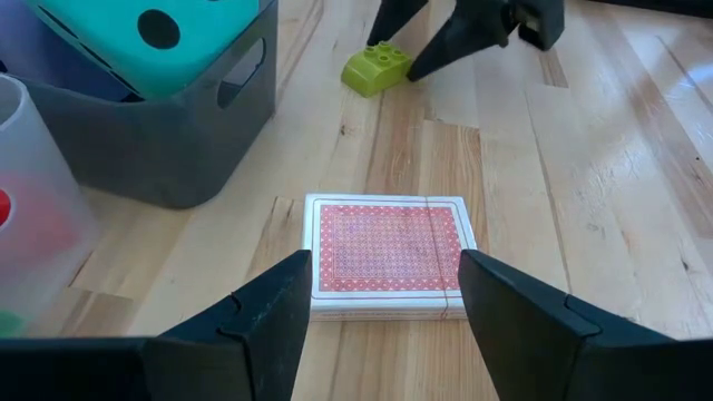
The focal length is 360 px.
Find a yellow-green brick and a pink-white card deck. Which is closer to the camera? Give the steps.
Yellow-green brick: at (377, 67), depth ≈ 28.6 cm
Pink-white card deck: at (387, 241), depth ≈ 18.8 cm
Depths: 18.8 < 28.6
Closer to the camera: pink-white card deck
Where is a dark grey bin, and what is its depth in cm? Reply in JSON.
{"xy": [154, 150], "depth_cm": 16.8}
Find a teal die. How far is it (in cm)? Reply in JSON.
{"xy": [154, 40], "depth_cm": 15.8}
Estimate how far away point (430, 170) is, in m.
0.247
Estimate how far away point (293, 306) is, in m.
0.083
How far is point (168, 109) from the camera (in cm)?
15.5
